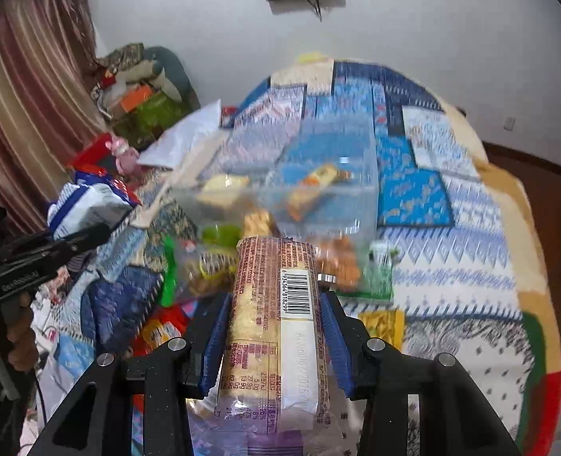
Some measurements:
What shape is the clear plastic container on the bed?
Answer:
It is a rectangular box.
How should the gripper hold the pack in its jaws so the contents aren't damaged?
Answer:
Grip it gently but firmly around the middle, without squeezing hard, since what's inside could break.
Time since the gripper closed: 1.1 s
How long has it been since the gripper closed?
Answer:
It has been 1.1 seconds since the gripper closed.
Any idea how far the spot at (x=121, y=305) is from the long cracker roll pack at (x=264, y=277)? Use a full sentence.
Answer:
As the crow flies, the spot at (x=121, y=305) to the long cracker roll pack at (x=264, y=277) is 11.9 inches.
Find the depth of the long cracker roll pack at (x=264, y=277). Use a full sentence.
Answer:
Relative to the camera, the long cracker roll pack at (x=264, y=277) sits at a depth of 4.8 inches.
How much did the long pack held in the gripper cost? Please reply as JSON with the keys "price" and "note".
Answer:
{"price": null, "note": "The photo can't tell what the pack cost."}
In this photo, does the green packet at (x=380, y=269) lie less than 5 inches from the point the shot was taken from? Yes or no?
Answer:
no
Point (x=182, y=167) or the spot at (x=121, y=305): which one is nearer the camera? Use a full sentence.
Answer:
Of point (x=182, y=167) and the spot at (x=121, y=305), nearest the camera position is the spot at (x=121, y=305).
